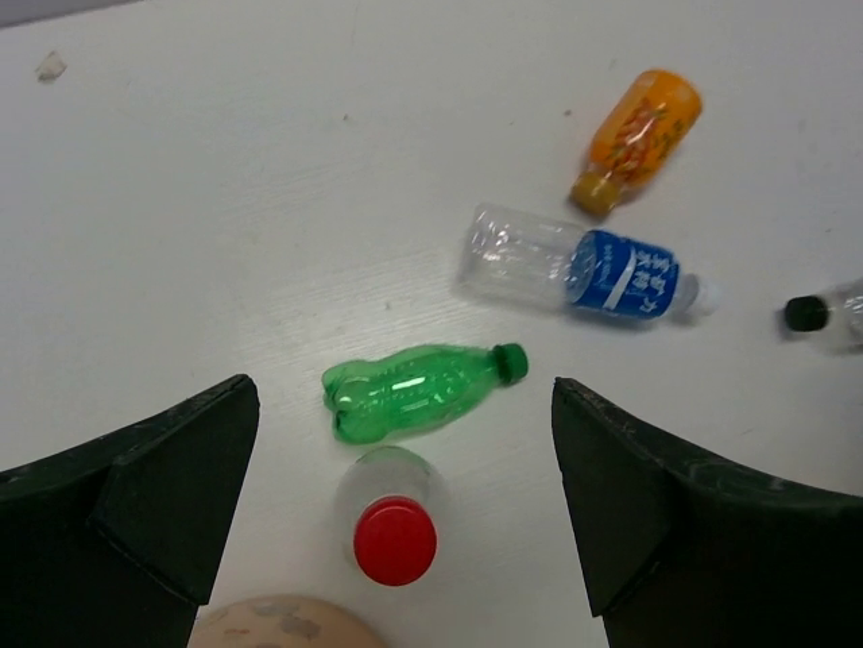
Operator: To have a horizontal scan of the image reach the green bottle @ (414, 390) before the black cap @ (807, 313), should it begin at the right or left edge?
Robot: left
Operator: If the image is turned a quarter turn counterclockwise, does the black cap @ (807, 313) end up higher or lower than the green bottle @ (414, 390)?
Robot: higher
